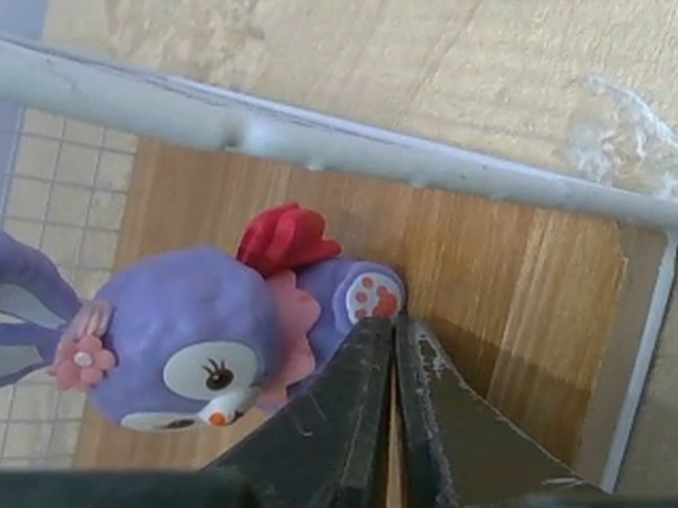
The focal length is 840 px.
[request] For my depth test, please say which of the spot at pixel (273, 179) and the spot at pixel (479, 383) is the farther object.
[reply] The spot at pixel (273, 179)
[request] Work out how far the spot at pixel (572, 368) is from the camera's viewpoint. In mm, please.
[reply] Approximately 126 millimeters
[request] From where this photo was taken, how far away is the spot at pixel (307, 79) in mm?
[reply] Approximately 218 millimeters
[request] I'd like the distance from the camera to the spot at pixel (258, 20). In mm, please.
[reply] Approximately 243 millimeters
